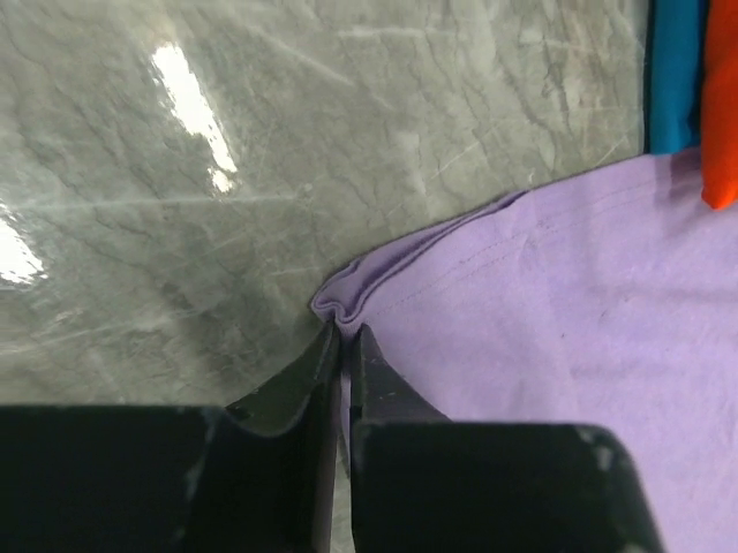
Identify the one closer to the camera: point (608, 302) or point (345, 294).
point (345, 294)

Of the two, point (489, 431) and point (57, 400), which is closest to the camera?
point (489, 431)

Find the distance between point (125, 20) and the camera. In centimeters, please. Leave out the unit.
12

Find the depth of point (268, 107). In centimeters, please. Leave out the unit.
13

What is the direct line distance between point (57, 400) and point (345, 294) in centimeters? Leave out the unit.
9

Tell me the distance from the viewpoint to point (565, 70). In centimeters, please. Leave out the unit.
18

Point (565, 70) is how far from point (489, 431) in centimeters? Leave out the unit.
18

